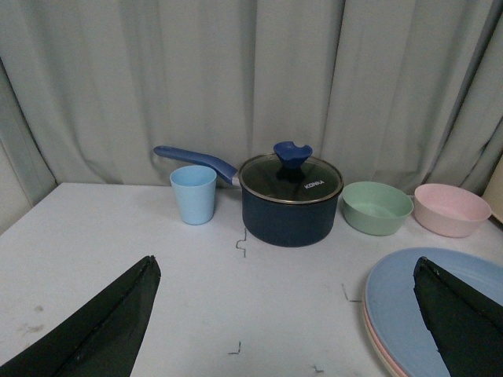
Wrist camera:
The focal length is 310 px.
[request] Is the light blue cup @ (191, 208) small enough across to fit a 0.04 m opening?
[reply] Nope.
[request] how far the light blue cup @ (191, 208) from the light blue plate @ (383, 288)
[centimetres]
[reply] Just about 31 cm.
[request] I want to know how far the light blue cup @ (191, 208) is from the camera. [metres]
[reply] Somewhere near 0.53 m.
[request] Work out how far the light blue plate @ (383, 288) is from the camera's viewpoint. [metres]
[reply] Roughly 0.41 m.
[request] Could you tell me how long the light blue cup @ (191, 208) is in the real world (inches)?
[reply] I'd put the light blue cup @ (191, 208) at 4 in.
